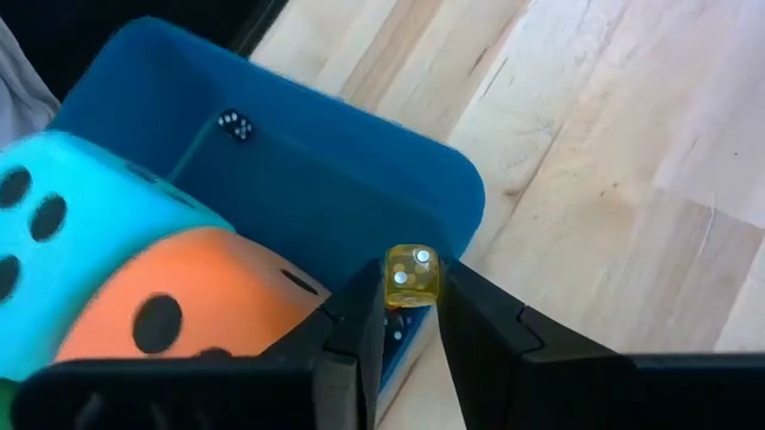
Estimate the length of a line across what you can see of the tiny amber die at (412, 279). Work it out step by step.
True size ≈ 1.7 cm
Edges: (412, 245), (412, 307)
Size in pixels = 307 − 245 = 62 px
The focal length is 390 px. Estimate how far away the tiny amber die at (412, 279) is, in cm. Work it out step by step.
Distance from the camera = focal length × true size ÷ size in pixels = 390 × 1.7 ÷ 62 = 10.7 cm
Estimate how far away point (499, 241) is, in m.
0.176
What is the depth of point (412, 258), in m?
0.103
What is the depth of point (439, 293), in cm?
10.0
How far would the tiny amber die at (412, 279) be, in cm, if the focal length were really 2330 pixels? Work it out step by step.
Distance from the camera = focal length × true size ÷ size in pixels = 2330 × 1.7 ÷ 62 = 63.9 cm
